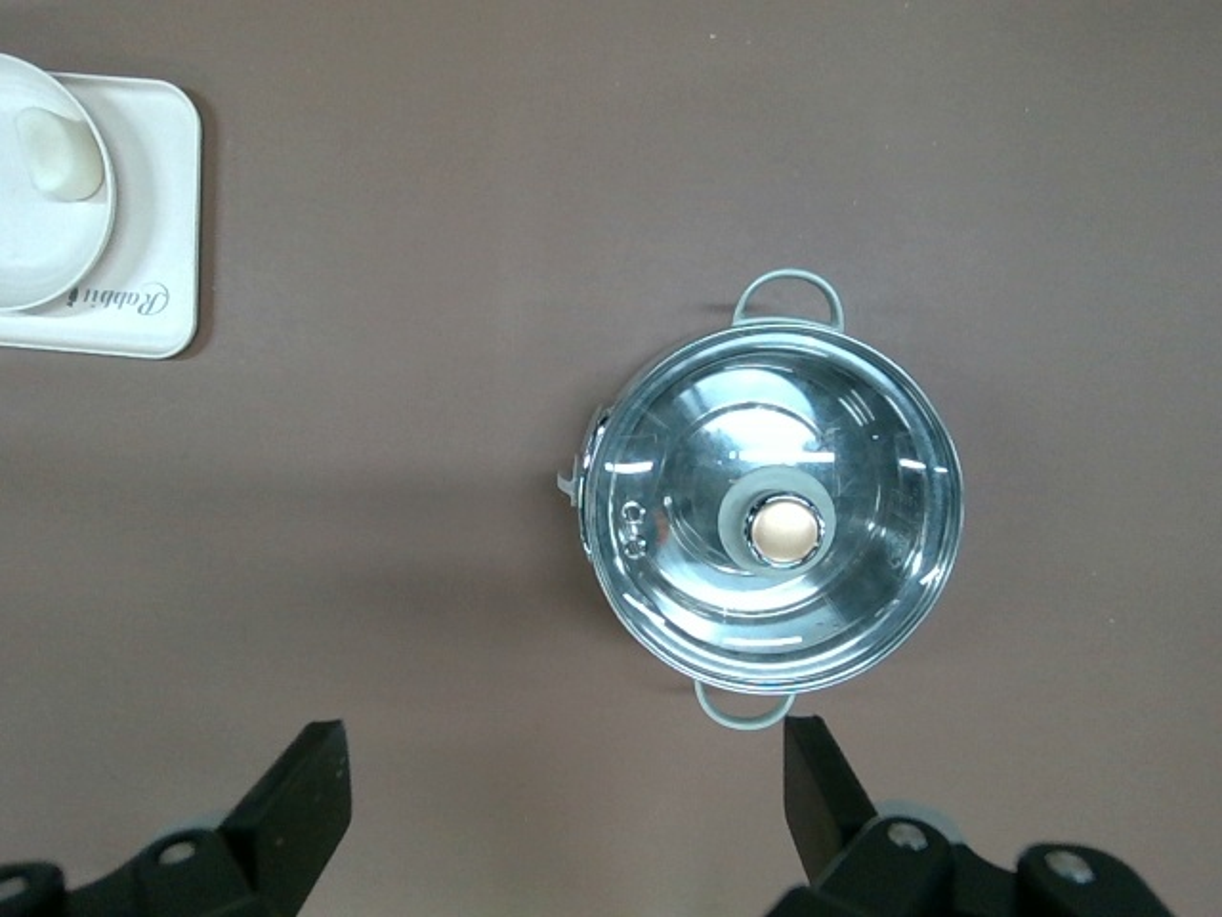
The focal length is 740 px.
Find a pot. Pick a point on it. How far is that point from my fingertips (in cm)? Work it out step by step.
Where the fingertips would meet: pixel (567, 730), depth ≈ 16.4 cm
Pot: pixel (766, 488), depth ≈ 43.6 cm
Forward = object depth - fingertip depth = 43.6 - 16.4 = 27.2 cm
Right of the fingertips ≈ 10.0 cm
Down from the fingertips ≈ -4.4 cm
Distance = √(forward² + right² + down²) = √(27.2² + 10.0² + (-4.4)²) = 29.3 cm
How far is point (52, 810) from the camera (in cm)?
66.0
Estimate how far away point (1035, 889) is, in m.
0.092
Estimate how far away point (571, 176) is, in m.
0.585
